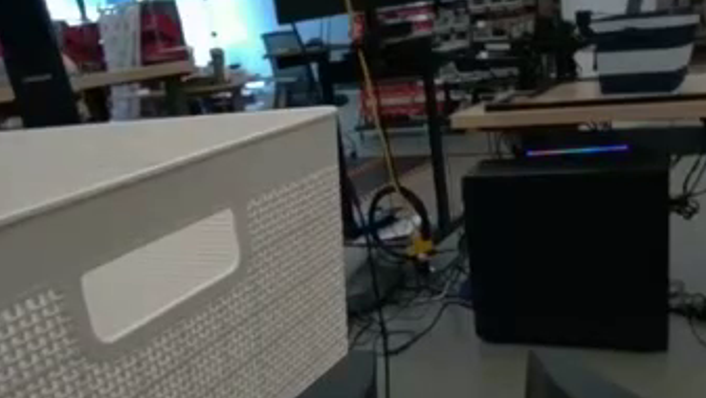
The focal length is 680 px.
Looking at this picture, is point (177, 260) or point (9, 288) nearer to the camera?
point (9, 288)

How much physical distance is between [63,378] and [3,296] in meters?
0.036

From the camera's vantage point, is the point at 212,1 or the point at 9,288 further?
the point at 212,1

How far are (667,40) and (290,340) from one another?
6.166ft

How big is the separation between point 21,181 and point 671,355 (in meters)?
2.131

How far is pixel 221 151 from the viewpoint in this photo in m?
0.280

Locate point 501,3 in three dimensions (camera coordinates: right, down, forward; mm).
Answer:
(569, -738, 2636)

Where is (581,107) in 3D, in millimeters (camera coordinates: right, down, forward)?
(611, -241, 1816)

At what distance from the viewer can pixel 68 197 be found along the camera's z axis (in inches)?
8.51

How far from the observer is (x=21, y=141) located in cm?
48.3

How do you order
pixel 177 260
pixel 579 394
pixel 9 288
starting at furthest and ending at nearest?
pixel 177 260 > pixel 9 288 > pixel 579 394

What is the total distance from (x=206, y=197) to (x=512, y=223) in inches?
81.59

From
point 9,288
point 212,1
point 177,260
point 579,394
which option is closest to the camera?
point 579,394

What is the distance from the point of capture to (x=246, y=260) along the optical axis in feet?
0.982

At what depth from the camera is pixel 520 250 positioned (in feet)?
7.459

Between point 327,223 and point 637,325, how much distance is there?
6.976 feet

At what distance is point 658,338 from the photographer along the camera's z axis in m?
2.190

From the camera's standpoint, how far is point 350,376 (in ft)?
0.304

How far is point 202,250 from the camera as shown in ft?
1.414

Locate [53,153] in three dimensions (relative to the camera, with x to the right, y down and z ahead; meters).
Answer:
(-0.200, -0.029, 0.470)

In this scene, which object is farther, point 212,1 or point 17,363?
point 212,1

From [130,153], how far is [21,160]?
10.1cm

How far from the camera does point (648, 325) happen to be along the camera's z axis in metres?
2.193
